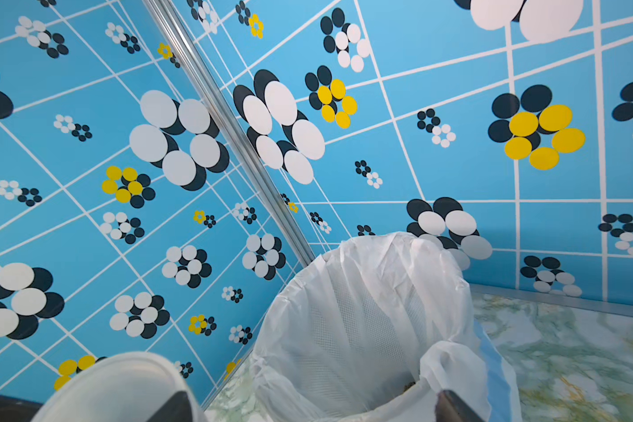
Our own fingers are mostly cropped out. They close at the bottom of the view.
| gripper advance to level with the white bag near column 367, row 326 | 29.1 cm |
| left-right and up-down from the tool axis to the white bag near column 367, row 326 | 9.2 cm right, 22.9 cm down |
